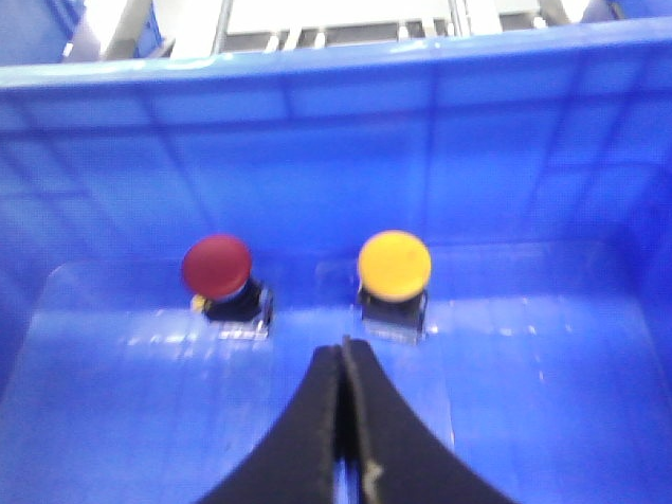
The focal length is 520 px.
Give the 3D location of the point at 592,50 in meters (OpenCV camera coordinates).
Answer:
(0.108, -0.085, 0.219)

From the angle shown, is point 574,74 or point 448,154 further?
point 448,154

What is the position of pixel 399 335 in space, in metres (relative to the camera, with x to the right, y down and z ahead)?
(0.038, 0.049, 0.309)

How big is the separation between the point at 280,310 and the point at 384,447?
26.6cm

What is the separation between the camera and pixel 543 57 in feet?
0.728

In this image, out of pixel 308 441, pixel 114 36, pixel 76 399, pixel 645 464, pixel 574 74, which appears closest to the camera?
pixel 308 441

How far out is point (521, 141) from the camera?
26.4 centimetres

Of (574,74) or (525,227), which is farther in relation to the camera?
(525,227)

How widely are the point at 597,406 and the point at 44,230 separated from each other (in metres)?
0.347

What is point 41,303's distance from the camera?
1.168 feet

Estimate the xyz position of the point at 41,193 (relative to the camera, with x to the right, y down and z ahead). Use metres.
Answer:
(-0.171, -0.034, 0.305)

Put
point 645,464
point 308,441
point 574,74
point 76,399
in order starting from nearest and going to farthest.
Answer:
point 308,441 → point 574,74 → point 645,464 → point 76,399

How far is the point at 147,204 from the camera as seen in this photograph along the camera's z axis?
312mm

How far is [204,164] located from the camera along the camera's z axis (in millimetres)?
281

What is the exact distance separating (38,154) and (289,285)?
0.530 feet

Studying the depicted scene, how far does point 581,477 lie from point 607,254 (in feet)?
0.451

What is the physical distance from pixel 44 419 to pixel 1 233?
11.5cm

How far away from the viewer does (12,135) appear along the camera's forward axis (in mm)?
266

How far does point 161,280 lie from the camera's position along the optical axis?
358mm

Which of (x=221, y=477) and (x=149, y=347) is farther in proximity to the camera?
(x=149, y=347)

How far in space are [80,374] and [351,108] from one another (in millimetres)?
235

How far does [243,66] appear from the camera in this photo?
0.758 ft

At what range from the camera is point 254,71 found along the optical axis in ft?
0.754
